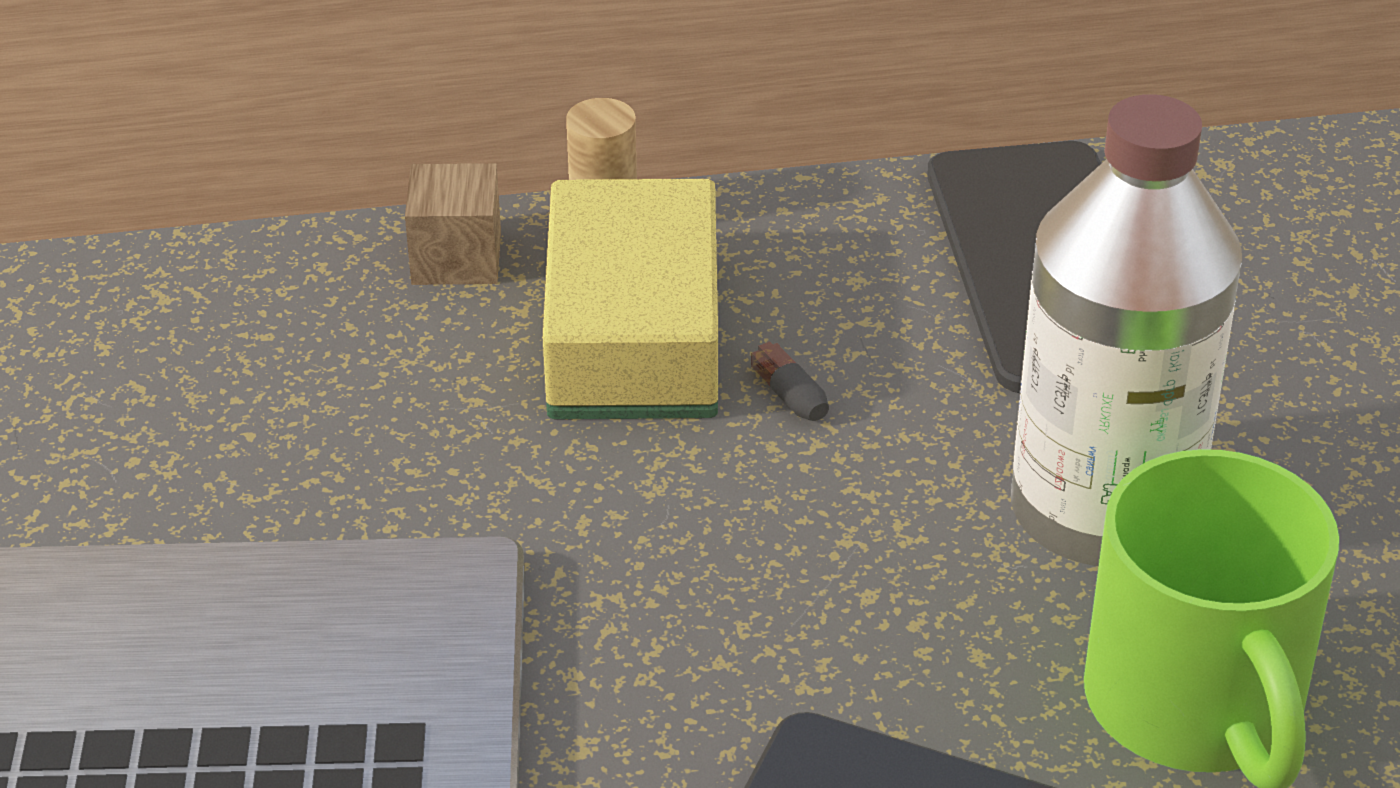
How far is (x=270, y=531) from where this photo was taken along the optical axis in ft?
3.170

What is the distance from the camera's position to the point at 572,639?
3.037 ft

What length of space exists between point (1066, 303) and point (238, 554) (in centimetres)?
30.0

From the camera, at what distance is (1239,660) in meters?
0.845

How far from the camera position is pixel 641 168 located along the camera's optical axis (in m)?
1.547

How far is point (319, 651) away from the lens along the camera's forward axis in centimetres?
90.5

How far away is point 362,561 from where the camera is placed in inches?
36.92

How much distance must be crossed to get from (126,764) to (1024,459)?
325mm

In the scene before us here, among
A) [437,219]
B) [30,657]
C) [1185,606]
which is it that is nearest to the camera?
[1185,606]

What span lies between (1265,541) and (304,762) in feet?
1.068

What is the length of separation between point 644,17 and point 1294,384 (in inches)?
22.08

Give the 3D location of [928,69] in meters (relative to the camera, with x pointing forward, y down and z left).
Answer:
(1.533, -0.185, -0.130)

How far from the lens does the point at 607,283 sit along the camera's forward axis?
1008 mm

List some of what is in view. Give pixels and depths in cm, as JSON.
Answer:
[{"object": "sponge", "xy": [631, 300], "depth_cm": 100.0}, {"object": "plug", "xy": [790, 382], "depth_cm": 100.9}]

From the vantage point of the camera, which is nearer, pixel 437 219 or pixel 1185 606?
pixel 1185 606

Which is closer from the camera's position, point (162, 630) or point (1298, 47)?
point (162, 630)

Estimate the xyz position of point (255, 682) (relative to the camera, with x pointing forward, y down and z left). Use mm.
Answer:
(895, 96, 148)

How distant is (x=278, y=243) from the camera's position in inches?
43.02
